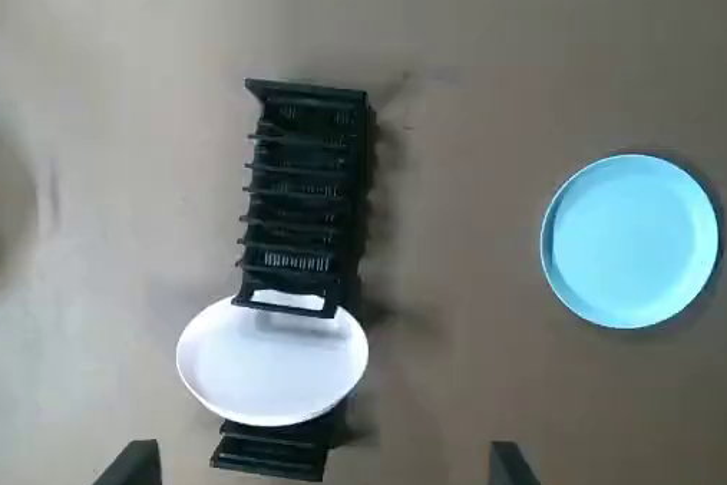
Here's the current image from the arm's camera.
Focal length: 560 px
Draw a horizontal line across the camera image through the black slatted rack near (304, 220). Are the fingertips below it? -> yes
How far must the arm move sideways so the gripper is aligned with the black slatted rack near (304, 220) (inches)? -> left: 2.0 inches
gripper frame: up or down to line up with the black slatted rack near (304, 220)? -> up
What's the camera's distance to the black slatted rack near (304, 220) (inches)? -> 22.9 inches
